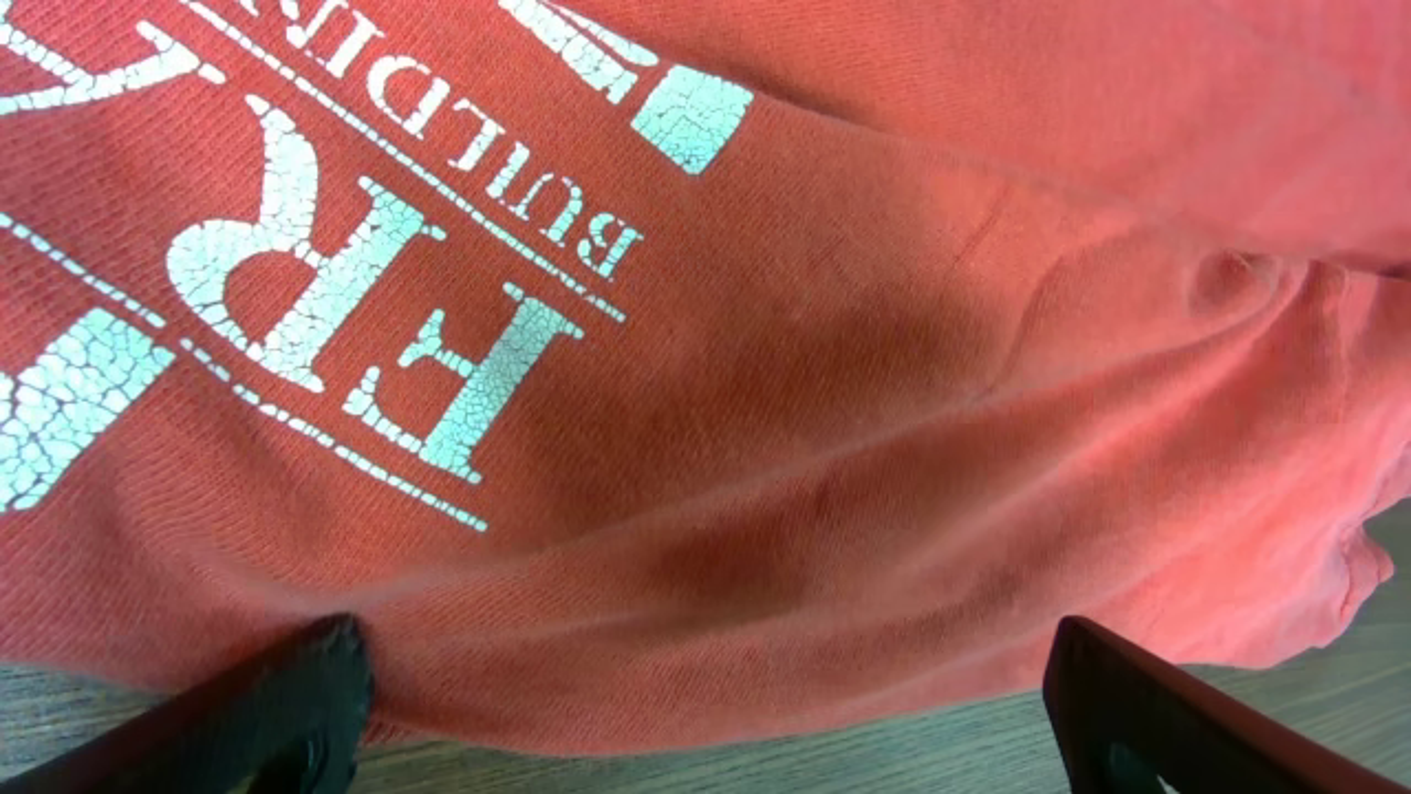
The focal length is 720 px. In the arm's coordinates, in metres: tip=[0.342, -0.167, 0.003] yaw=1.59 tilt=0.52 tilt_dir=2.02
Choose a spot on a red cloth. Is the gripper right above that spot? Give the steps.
Red cloth: pixel (894, 349)
Where the gripper would land: (640, 584)
Error right in the picture ≈ 0.045 m
Error up in the picture ≈ 0.035 m
Picture right, in the arm's axes = (cos(yaw), sin(yaw)) = (cos(1.59), sin(1.59)) = (-0.019, 1.000)
Picture up, in the arm's axes = (-sin(yaw), cos(yaw)) = (-1.000, -0.019)
Move = error right * picture right + error up * picture up = 0.045 * (-0.019, 1.000) + 0.035 * (-1.000, -0.019) = (-0.036, 0.044) m
Target = tip + move = (0.342, -0.167) + (-0.036, 0.044) = (0.306, -0.123) m
Distance to move = sqrt((-0.036)^2 + 0.044^2) = 0.057 m
Lined up (within 0.02 m)? 0.057 >= 0.02, so no
